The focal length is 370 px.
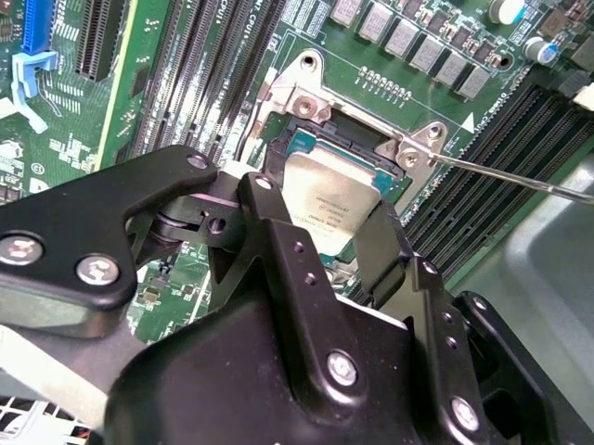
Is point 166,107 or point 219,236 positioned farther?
point 166,107

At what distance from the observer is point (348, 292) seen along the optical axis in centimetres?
19.2

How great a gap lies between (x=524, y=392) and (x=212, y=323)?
0.263 ft

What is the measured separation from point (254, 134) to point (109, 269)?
0.09 m

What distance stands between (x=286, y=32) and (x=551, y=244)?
0.14 metres

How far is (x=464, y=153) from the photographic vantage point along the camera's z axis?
5.83 inches

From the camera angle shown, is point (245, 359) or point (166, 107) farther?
point (166, 107)

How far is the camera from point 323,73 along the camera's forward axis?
0.430 ft

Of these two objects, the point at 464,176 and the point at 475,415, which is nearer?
the point at 475,415

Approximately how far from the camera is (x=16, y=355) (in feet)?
0.19

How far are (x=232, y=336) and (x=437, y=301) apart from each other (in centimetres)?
6.0

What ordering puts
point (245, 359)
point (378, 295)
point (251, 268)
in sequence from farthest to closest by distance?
1. point (378, 295)
2. point (251, 268)
3. point (245, 359)

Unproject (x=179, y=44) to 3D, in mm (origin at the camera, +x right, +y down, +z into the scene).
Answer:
(-40, -60, 125)

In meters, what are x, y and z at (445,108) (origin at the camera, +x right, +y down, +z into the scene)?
(0.056, -0.043, 0.138)

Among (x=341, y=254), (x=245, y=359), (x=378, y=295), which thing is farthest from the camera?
(x=341, y=254)

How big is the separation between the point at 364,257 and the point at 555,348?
0.262 feet

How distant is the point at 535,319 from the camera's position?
149 mm

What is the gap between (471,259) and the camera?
7.02 inches

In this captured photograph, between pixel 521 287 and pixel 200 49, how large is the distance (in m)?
0.16

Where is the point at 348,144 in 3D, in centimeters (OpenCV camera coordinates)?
(2.0, -3.0, 14.2)

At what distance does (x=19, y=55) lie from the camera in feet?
0.37

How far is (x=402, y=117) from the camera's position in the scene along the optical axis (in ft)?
0.46

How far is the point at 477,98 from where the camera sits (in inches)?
5.36
